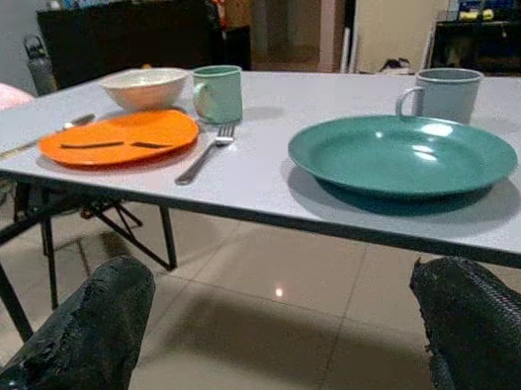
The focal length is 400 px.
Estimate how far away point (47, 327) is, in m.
0.067
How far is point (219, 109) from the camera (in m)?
0.608
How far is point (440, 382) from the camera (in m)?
0.087
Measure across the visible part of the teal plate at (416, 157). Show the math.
Physical size ≈ 21.3 cm
Opposite edges: (288, 152), (516, 162)
Size in the image = √((516 - 288)² + (162 - 152)²) = 228 px
